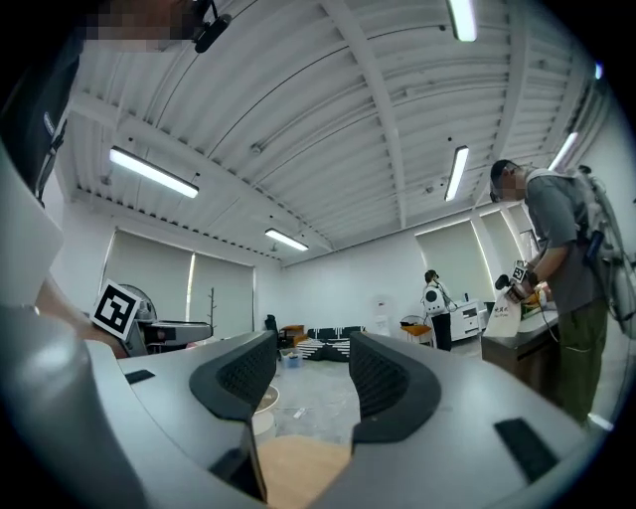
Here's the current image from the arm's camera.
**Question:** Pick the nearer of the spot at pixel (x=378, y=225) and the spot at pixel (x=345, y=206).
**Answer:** spot at pixel (x=345, y=206)

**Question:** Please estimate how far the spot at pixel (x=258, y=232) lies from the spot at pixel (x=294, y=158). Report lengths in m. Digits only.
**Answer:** 1.9

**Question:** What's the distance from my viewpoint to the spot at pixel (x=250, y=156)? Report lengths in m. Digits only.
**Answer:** 1.5

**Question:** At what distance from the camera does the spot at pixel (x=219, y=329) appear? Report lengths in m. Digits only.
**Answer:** 2.8

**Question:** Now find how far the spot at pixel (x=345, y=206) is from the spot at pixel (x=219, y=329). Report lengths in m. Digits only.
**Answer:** 3.7

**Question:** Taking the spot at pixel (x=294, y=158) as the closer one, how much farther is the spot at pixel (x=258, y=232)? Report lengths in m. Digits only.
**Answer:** 1.5

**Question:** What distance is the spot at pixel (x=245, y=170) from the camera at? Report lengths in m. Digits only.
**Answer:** 1.7

